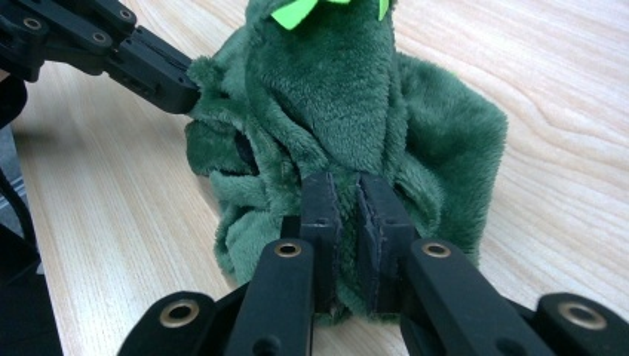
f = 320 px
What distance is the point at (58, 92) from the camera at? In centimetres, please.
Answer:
26.4 cm
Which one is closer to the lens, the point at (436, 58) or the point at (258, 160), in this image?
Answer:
The point at (258, 160)
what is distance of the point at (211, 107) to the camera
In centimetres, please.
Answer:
14.9 cm
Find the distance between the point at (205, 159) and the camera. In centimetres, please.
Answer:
15.3 cm
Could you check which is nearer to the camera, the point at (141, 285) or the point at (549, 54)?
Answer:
The point at (141, 285)
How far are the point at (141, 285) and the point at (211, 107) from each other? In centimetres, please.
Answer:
9.4 cm
